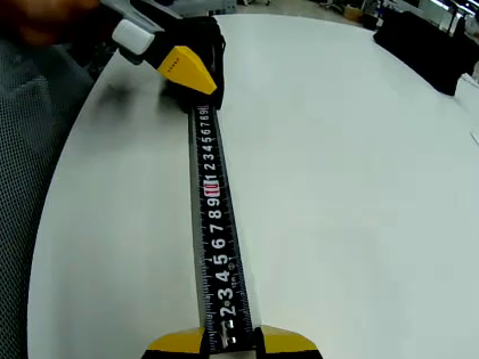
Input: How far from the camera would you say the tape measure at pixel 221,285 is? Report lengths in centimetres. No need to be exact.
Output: The camera is 13 cm from the tape measure at pixel 221,285.
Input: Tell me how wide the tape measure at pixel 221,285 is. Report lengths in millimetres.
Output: Roughly 24 mm.
